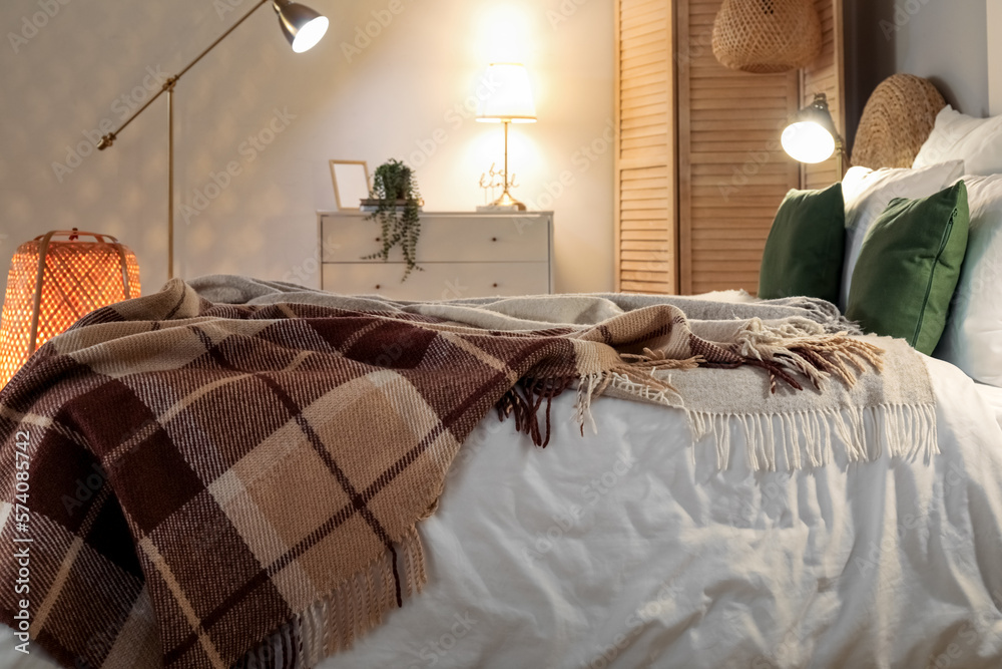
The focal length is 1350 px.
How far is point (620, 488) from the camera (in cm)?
259.3
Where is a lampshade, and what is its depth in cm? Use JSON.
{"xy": [812, 133], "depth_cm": 407.5}
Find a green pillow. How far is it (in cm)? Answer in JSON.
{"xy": [912, 268], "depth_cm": 301.1}
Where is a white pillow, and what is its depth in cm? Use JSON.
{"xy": [879, 197], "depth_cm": 344.7}
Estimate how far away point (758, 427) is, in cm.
263.4
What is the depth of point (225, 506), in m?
2.468
